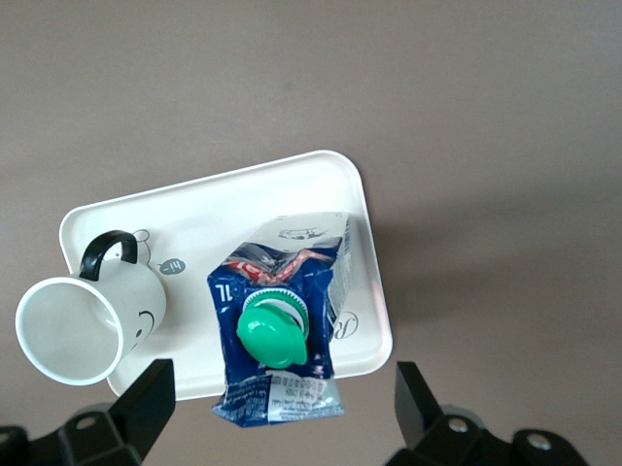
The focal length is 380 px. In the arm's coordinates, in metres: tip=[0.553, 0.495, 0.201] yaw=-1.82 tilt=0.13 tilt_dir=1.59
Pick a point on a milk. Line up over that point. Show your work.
Milk: pixel (280, 330)
Spot straight below the gripper: (289, 370)
Error right in the picture ≈ -0.003 m
Error up in the picture ≈ 0.020 m
Picture right, in the arm's axes = (cos(yaw), sin(yaw)) = (cos(-1.82), sin(-1.82)) = (-0.247, -0.969)
Picture up, in the arm's axes = (-sin(yaw), cos(yaw)) = (0.969, -0.247)
Move = error right × picture right + error up × picture up = -0.003 × (-0.247, -0.969) + 0.020 × (0.969, -0.247) = (0.020, -0.002) m
Target = tip + move = (0.553, 0.495) + (0.020, -0.002) = (0.573, 0.493) m
Length of the move = √(0.020² + (-0.002)²) = 0.02010 m
Lined up already (within 0.02 m)? 0.02010 ≥ 0.02, so no
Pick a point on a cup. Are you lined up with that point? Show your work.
Cup: pixel (83, 325)
Spot straight below the gripper: (289, 370)
Error right in the picture ≈ -0.221 m
Error up in the picture ≈ -0.048 m (measured in the arm's xy plane; from this camera angle, the point appears above the landing spot)
Picture right, in the arm's axes = (cos(yaw), sin(yaw)) = (cos(-1.82), sin(-1.82)) = (-0.247, -0.969)
Picture up, in the arm's axes = (-sin(yaw), cos(yaw)) = (0.969, -0.247)
Move = error right × picture right + error up × picture up = -0.221 × (-0.247, -0.969) + (-0.048) × (0.969, -0.247) = (0.008, 0.226) m
Target = tip + move = (0.553, 0.495) + (0.008, 0.226) = (0.561, 0.721) m
Length of the move = √(0.008² + 0.226²) = 0.226 m
Lined up (within 0.02 m)? 0.226 ≥ 0.02, so no
